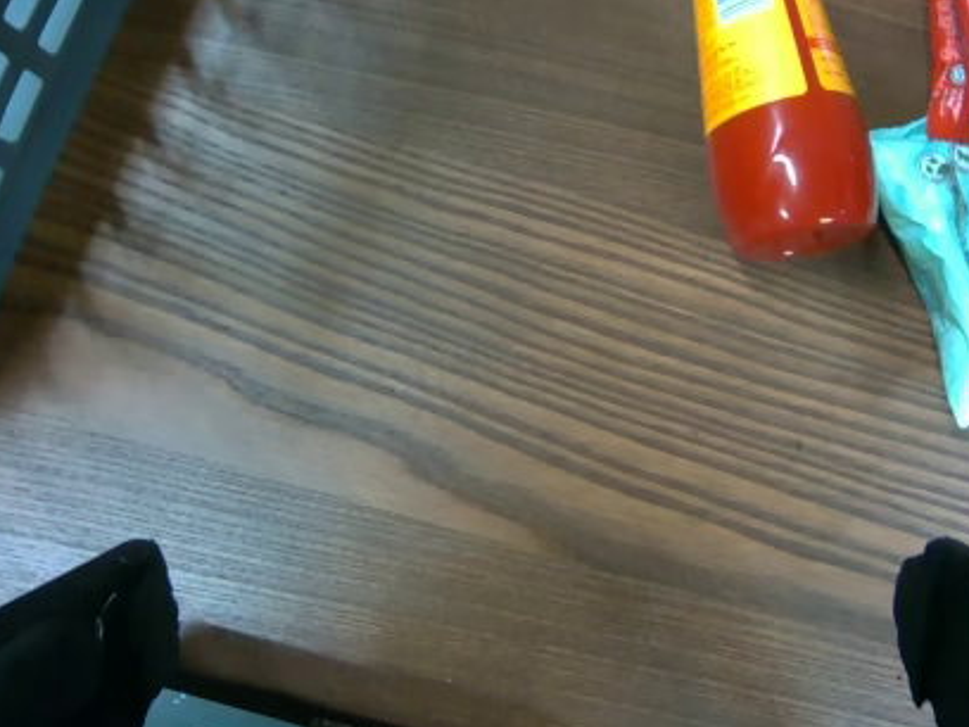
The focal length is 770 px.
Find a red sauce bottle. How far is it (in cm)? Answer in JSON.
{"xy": [792, 162], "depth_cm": 28.4}
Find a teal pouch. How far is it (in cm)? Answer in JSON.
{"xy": [965, 200], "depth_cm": 31.2}
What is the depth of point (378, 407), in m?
0.329
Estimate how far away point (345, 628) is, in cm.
32.2
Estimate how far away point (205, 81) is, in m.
0.337
